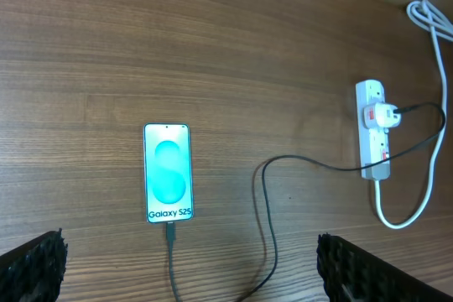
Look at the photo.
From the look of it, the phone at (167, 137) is 41 cm from the camera.
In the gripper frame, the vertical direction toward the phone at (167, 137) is down.
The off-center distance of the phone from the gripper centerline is 4 cm to the left.
